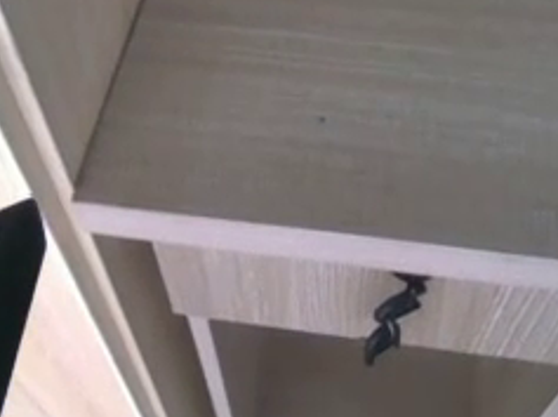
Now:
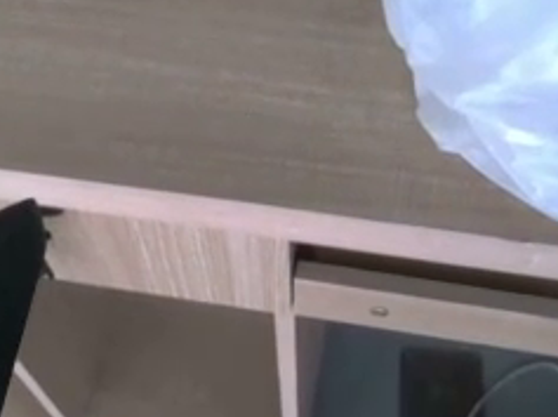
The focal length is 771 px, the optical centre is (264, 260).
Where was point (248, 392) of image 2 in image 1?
out of view
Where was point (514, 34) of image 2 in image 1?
out of view
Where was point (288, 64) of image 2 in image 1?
out of view
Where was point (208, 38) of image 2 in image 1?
out of view
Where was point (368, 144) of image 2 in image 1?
out of view
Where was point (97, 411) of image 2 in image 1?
out of view
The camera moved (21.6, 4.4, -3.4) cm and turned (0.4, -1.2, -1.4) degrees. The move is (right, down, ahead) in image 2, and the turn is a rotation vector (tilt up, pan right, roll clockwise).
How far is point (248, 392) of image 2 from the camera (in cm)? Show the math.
Match in image 1: out of view, so can't triangulate
Depth by eye: about 94.2 cm
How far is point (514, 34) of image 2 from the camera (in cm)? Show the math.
Match in image 1: out of view, so can't triangulate
Depth by eye: about 32.9 cm
